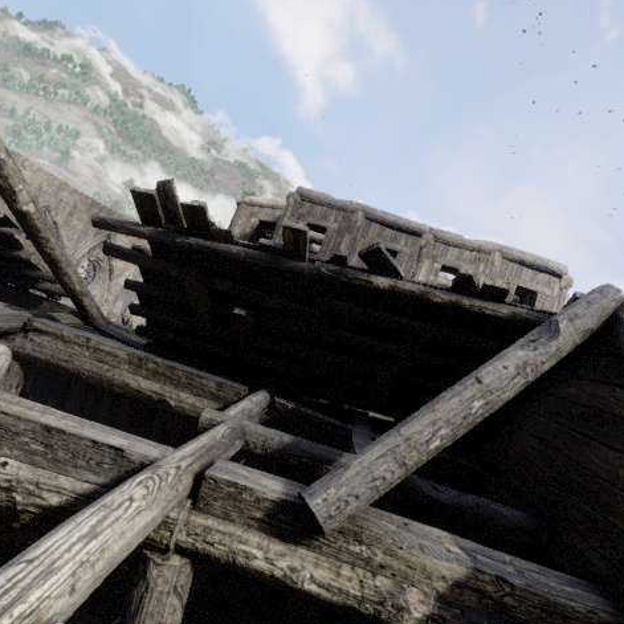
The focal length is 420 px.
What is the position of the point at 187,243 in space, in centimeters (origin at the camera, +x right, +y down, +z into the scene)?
(-192, -107, 683)

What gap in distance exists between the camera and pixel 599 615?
11.5 ft

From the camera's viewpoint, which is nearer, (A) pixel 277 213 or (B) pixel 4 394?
(B) pixel 4 394

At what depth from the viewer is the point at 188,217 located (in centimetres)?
662

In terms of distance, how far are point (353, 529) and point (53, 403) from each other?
33.3ft

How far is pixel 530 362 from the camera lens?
455cm

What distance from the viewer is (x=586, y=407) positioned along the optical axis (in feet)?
17.4

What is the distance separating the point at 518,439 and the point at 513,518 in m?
1.94

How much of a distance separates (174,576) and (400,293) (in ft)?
14.7

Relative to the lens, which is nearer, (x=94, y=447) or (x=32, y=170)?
(x=94, y=447)

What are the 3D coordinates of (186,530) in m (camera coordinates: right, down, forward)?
(-1.14, 2.01, 3.86)

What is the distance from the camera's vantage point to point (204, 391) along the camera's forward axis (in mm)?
8002

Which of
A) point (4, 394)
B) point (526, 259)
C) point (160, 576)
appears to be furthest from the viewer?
point (526, 259)

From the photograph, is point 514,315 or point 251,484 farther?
point 514,315

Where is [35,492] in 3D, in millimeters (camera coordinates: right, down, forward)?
(-2510, 1648, 3931)

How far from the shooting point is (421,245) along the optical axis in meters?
13.2

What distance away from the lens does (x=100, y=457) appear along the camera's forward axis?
13.0ft

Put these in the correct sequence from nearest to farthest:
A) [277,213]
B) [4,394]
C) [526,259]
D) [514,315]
1. [4,394]
2. [514,315]
3. [526,259]
4. [277,213]

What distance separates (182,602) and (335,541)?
1.63 metres

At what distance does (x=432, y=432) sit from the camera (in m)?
4.02

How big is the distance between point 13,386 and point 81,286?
2.32 meters

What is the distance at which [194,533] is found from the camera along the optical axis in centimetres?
385

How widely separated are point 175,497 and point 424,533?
235 cm
